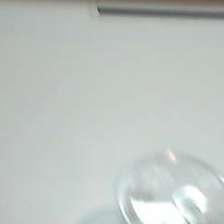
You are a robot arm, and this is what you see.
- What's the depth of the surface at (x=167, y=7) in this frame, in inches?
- Approximately 30.0 in.
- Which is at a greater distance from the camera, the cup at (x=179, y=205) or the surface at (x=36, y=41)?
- The surface at (x=36, y=41), I'd say.
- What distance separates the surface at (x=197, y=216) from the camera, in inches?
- It's about 12.7 in away.
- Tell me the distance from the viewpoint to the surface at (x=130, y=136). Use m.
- 0.537 m.
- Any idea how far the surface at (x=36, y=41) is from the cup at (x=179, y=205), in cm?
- approx 41.0 cm
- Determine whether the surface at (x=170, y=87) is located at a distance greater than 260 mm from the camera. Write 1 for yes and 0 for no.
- 1
